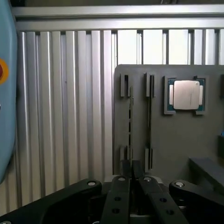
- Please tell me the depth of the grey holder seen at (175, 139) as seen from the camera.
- 28.1 centimeters or so.
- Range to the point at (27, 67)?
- Close to 29.4 centimeters.
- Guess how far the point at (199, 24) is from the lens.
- 28.2 centimeters or so.
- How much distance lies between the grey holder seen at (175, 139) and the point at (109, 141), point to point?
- Approximately 10.4 centimeters.
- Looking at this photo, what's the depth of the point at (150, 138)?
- The depth is 27.5 centimeters.
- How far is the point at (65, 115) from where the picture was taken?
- Around 29.7 centimeters.
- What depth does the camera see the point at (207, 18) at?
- 28.2 centimeters, roughly.
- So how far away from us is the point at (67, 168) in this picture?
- 29.6 centimeters.
